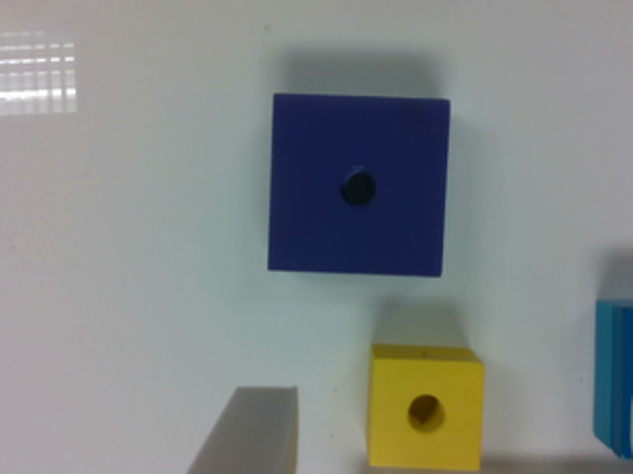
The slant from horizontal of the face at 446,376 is 1°.
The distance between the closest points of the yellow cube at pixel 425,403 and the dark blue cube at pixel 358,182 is 3.7 centimetres.
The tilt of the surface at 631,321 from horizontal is 7°.
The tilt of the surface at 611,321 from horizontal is 88°.
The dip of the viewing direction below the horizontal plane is 87°.
